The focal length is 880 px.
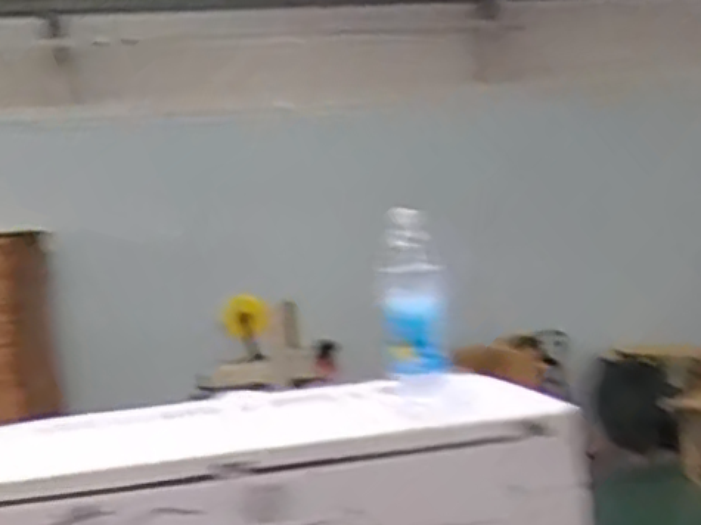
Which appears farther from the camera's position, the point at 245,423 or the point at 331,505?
the point at 245,423

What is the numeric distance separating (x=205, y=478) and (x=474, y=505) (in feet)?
0.889

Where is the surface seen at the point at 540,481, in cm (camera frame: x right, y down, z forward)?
(19.3, 22.3, 89.6)

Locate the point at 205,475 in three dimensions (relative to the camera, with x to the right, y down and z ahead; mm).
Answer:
(-138, 204, 842)

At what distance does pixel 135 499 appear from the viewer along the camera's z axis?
827 millimetres

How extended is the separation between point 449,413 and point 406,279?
17.5 cm

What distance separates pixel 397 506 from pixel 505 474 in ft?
0.371

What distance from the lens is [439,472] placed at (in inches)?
34.68

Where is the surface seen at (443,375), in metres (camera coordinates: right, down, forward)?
(0.114, 0.139, 1.083)

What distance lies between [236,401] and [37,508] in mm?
388

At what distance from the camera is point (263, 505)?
867 mm

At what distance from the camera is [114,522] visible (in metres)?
0.825

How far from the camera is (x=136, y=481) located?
0.826 m

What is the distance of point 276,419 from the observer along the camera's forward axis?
113.3 cm

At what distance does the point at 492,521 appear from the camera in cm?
89.7

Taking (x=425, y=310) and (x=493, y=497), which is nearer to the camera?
(x=493, y=497)

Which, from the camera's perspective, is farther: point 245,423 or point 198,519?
point 245,423

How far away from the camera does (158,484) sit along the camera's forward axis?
2.727 feet

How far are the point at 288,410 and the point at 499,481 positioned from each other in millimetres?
341

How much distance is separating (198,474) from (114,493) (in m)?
0.078

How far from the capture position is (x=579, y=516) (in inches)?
36.69
